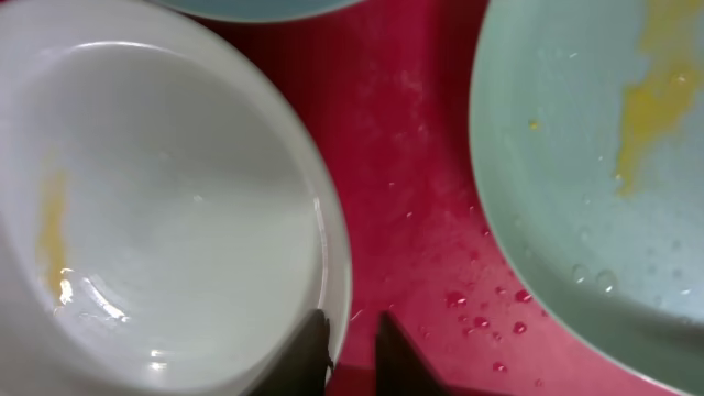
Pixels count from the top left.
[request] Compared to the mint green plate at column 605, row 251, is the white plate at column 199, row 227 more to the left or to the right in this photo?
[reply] Left.
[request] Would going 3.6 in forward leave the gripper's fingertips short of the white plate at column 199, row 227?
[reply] No.
